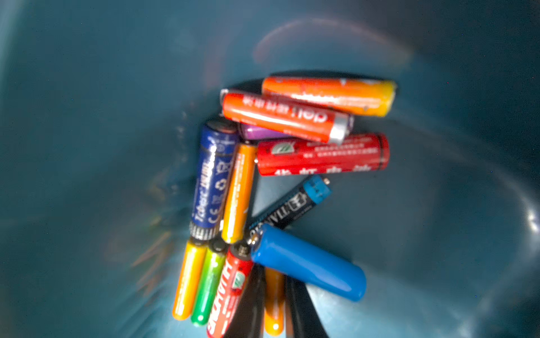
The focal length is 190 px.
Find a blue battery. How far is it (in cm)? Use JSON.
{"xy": [280, 251], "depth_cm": 7.5}
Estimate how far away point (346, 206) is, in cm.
7.9
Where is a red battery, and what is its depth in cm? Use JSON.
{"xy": [289, 156], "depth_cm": 6.9}
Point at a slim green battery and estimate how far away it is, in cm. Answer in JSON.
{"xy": [216, 251], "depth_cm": 8.9}
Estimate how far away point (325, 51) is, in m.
0.065
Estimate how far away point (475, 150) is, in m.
0.068
